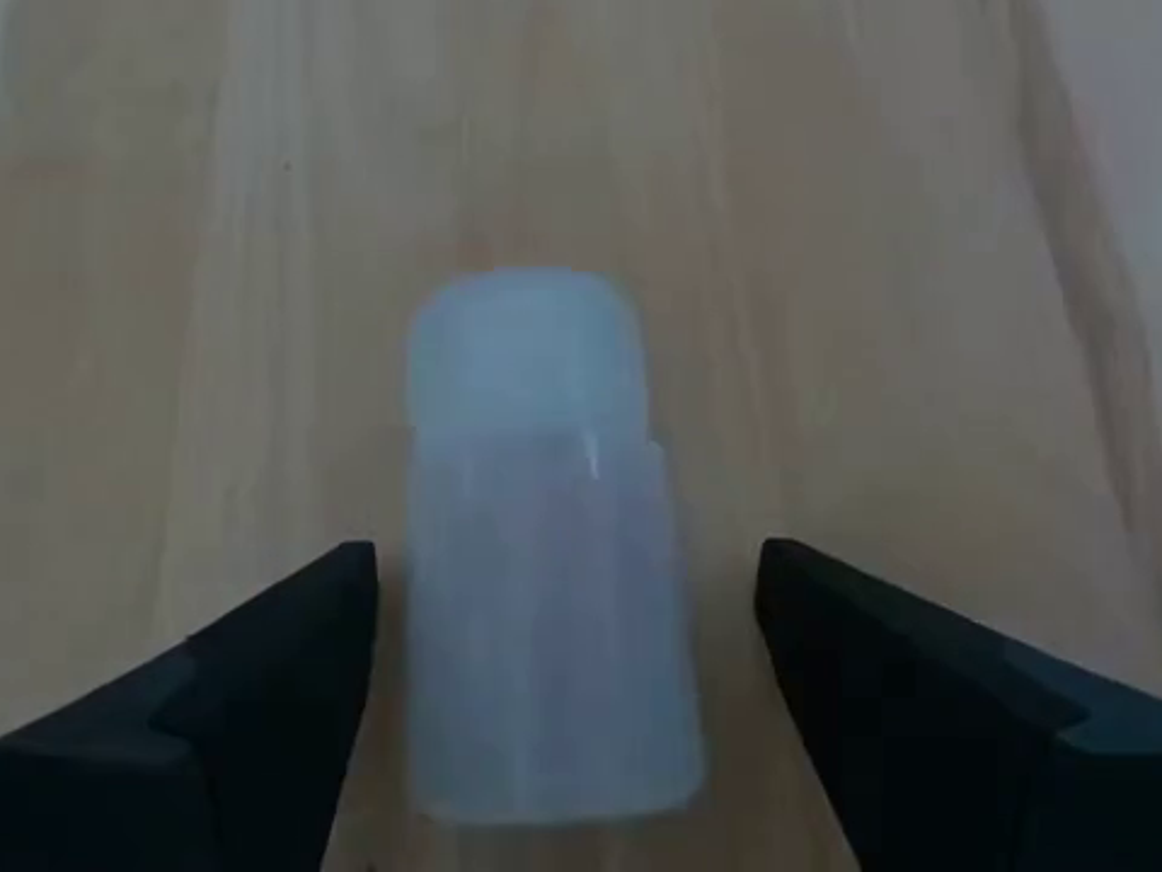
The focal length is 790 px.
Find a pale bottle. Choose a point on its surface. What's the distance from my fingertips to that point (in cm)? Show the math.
Where the fingertips would meet: pixel (573, 580), depth ≈ 11.0 cm
Pale bottle: pixel (543, 582), depth ≈ 9.5 cm
Ahead = object depth - fingertip depth = 9.5 - 11.0 = -1.5 cm
Right of the fingertips ≈ -0.5 cm
Down from the fingertips ≈ -0.2 cm
Distance = sqrt(ahead^2 + right^2 + down^2) = sqrt((-1.5)^2 + (-0.5)^2 + (-0.2)^2) = 1.6 cm
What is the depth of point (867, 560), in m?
0.109
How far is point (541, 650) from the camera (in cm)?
9.2
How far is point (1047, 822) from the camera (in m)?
0.058
